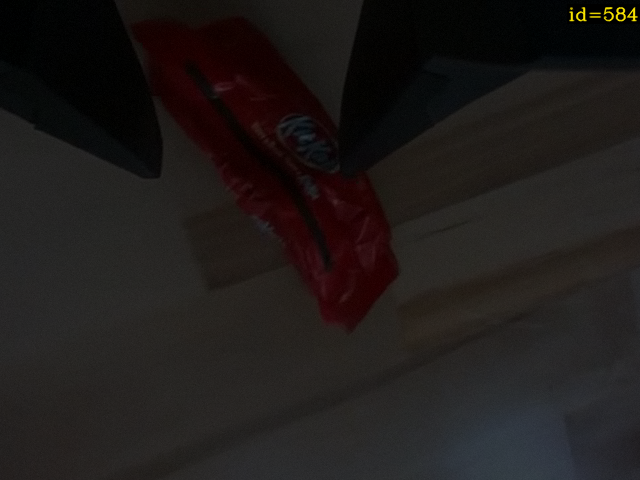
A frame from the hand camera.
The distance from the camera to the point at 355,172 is 10.4 cm.
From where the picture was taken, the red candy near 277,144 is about 11.0 cm away.
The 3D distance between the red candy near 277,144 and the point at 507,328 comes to 10.0 cm.
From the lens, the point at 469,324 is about 14.6 cm away.
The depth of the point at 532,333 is 15.2 cm.
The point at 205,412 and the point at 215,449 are 1.3 cm apart.
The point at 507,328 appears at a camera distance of 15.0 cm.
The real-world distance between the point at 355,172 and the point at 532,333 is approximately 9.4 cm.
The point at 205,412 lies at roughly 13.2 cm from the camera.
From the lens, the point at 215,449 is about 13.4 cm away.
